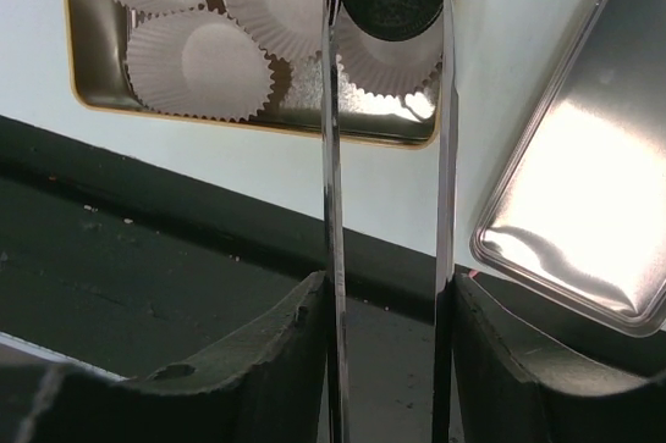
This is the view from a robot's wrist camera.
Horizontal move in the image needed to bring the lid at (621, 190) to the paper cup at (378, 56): left.
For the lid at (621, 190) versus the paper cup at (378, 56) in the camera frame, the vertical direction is down.
